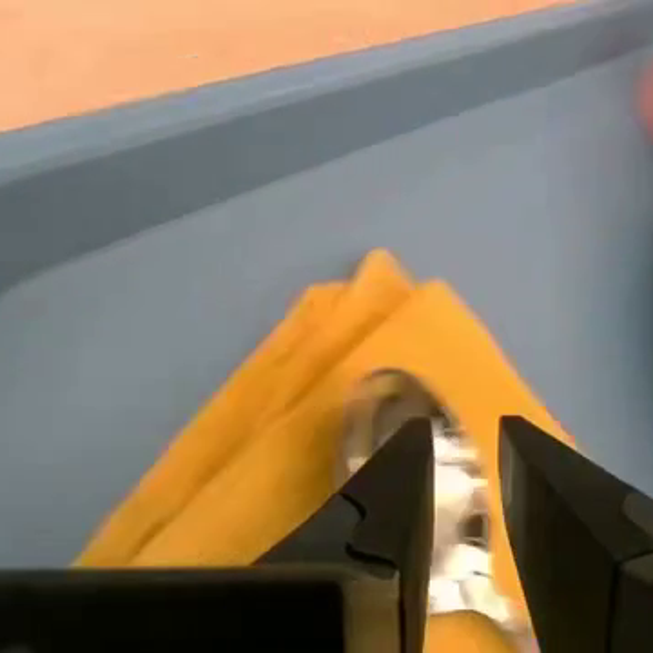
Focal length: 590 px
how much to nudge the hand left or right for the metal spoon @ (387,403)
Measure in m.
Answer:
Left 0.015 m
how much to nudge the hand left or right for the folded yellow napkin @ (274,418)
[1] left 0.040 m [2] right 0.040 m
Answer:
[1] left 0.040 m
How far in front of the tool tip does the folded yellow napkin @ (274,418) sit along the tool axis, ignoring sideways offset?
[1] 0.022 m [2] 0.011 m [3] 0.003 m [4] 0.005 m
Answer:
[1] 0.022 m
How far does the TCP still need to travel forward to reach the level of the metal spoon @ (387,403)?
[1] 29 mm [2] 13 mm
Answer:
[1] 29 mm
